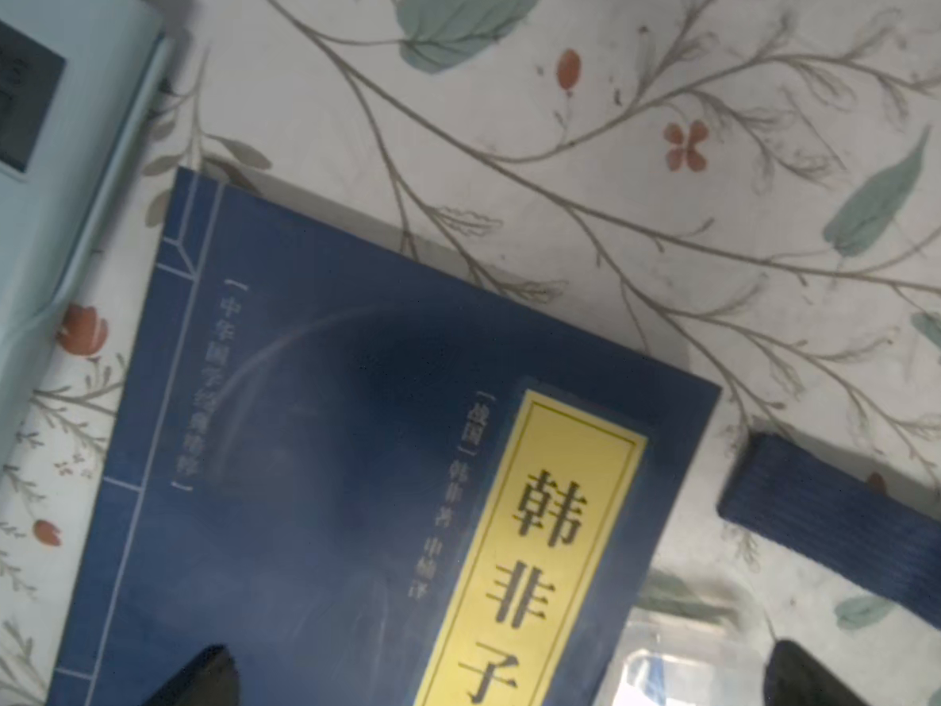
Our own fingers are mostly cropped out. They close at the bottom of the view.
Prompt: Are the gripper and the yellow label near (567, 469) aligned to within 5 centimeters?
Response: Yes.

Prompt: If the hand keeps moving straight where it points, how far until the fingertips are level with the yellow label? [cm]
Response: Around 4.5 centimeters.

